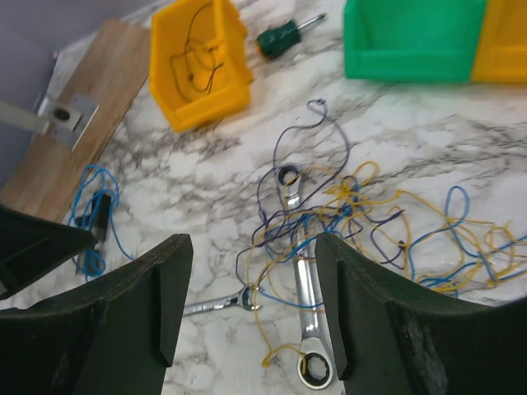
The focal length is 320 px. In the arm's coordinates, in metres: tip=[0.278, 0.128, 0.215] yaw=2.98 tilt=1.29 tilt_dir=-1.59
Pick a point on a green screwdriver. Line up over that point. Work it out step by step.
Green screwdriver: at (273, 41)
Going straight down, the gripper lands at: (353, 286)
Offset right in the image ≈ -0.058 m
Offset up in the image ≈ 0.311 m
Image right, in the arm's axes = (cos(yaw), sin(yaw)) = (cos(2.98), sin(2.98)) = (-0.987, 0.161)
Image up, in the arm's axes = (-sin(yaw), cos(yaw)) = (-0.161, -0.987)
Move = offset right × image right + offset up × image up = -0.058 × (-0.987, 0.161) + 0.311 × (-0.161, -0.987) = (0.007, -0.316) m
Goal = tip + move = (0.278, 0.128) + (0.007, -0.316) = (0.285, -0.188) m
Length of the move = √(0.007² + (-0.316)²) = 0.316 m
Lined up already (within 0.02 m)? 0.316 ≥ 0.02, so no
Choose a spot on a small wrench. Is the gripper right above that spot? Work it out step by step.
Small wrench: at (242, 299)
Going straight down, the gripper lands at: (353, 286)
Offset right in the image ≈ -0.123 m
Offset up in the image ≈ -0.006 m
Image right, in the arm's axes = (cos(yaw), sin(yaw)) = (cos(2.98), sin(2.98)) = (-0.987, 0.161)
Image up, in the arm's axes = (-sin(yaw), cos(yaw)) = (-0.161, -0.987)
Move = offset right × image right + offset up × image up = -0.123 × (-0.987, 0.161) + (-0.006) × (-0.161, -0.987) = (0.122, -0.014) m
Goal = tip + move = (0.278, 0.128) + (0.122, -0.014) = (0.400, 0.114) m
Length of the move = √(0.122² + (-0.014)²) = 0.123 m
Lined up (within 0.02 m)? 0.123 ≥ 0.02, so no
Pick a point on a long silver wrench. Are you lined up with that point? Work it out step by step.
Long silver wrench: at (288, 174)
Going straight down, the gripper lands at: (353, 286)
Offset right in the image ≈ -0.059 m
Offset up in the image ≈ 0.131 m
Image right, in the arm's axes = (cos(yaw), sin(yaw)) = (cos(2.98), sin(2.98)) = (-0.987, 0.161)
Image up, in the arm's axes = (-sin(yaw), cos(yaw)) = (-0.161, -0.987)
Move = offset right × image right + offset up × image up = -0.059 × (-0.987, 0.161) + 0.131 × (-0.161, -0.987) = (0.037, -0.139) m
Goal = tip + move = (0.278, 0.128) + (0.037, -0.139) = (0.315, -0.011) m
Length of the move = √(0.037² + (-0.139)²) = 0.144 m
Lined up (within 0.02 m)? 0.144 ≥ 0.02, so no
